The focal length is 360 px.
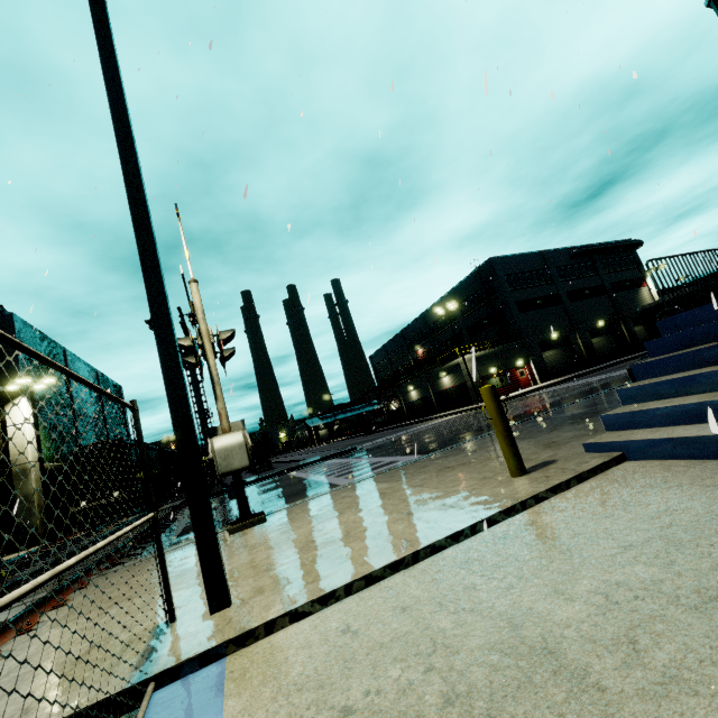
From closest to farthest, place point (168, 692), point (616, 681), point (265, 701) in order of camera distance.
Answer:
1. point (616, 681)
2. point (265, 701)
3. point (168, 692)

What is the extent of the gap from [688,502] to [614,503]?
1.68 ft

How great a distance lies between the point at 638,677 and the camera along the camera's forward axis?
4.73ft

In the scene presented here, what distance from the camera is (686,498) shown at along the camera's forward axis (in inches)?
111

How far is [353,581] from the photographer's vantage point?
116 inches

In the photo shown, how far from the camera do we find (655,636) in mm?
1611

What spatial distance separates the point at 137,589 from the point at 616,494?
18.8 feet

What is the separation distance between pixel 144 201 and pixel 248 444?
4.72 meters

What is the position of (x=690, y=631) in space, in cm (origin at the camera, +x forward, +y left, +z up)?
(159, -146, -120)

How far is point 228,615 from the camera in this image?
3.00m

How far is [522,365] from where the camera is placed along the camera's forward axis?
37750 mm

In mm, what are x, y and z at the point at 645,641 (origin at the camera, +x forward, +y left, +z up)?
(1604, -1281, -1261)

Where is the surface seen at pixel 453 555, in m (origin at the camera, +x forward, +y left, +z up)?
(3.07, -0.81, -1.68)

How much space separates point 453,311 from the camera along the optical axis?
159ft

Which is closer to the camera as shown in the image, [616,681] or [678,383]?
[616,681]

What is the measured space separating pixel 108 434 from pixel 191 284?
125ft

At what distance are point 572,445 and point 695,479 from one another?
7.30 feet

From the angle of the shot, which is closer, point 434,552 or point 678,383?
point 434,552

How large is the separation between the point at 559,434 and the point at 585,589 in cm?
501

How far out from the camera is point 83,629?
148 inches

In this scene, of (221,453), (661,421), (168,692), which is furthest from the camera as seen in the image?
(221,453)

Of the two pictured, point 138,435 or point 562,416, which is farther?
point 562,416

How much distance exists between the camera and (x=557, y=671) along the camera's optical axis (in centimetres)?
159
